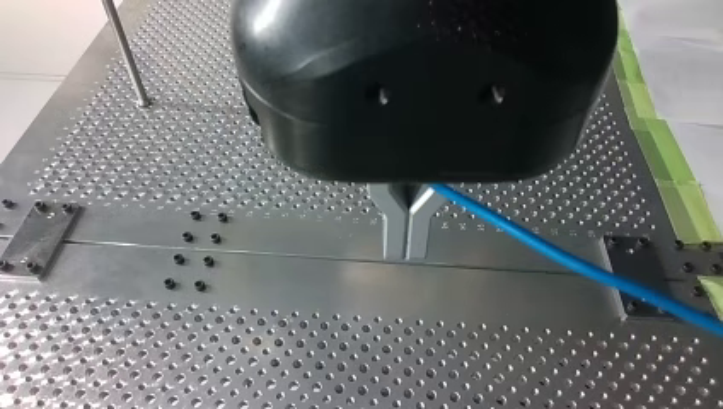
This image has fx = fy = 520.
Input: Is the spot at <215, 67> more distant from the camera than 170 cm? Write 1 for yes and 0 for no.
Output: 0
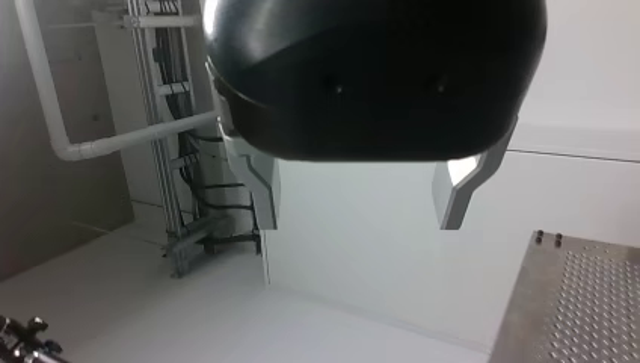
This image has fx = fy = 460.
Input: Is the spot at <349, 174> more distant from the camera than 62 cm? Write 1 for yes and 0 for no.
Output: 1
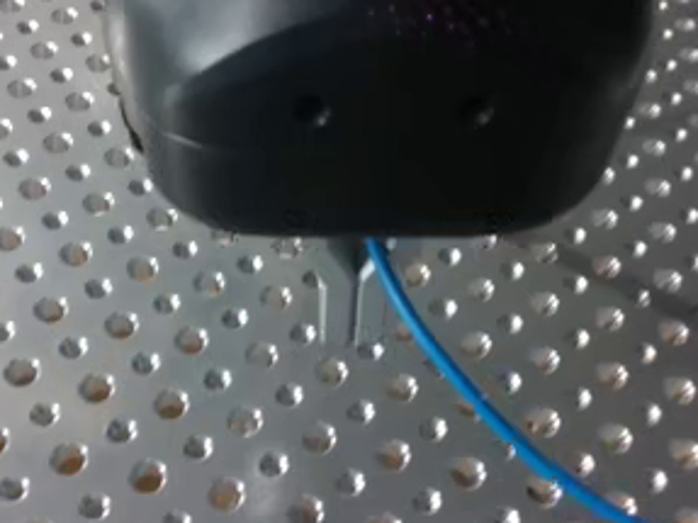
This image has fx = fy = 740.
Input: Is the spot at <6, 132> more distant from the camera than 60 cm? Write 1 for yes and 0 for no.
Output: 0
